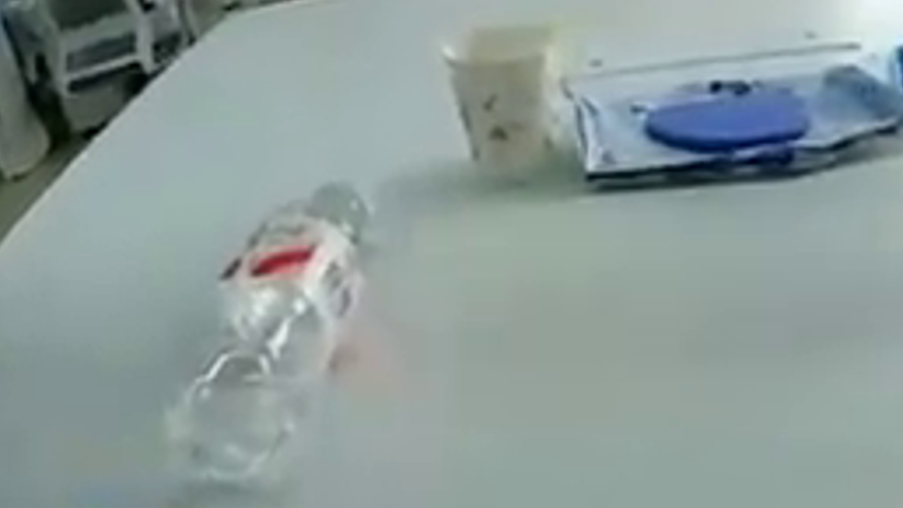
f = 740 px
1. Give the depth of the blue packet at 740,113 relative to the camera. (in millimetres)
I'd estimate 463 mm.
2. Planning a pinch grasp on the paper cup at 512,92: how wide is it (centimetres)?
Around 6.0 cm across.
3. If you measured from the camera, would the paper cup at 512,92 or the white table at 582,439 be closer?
the white table
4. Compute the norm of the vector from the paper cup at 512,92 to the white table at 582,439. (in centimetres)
approx 21.2 cm
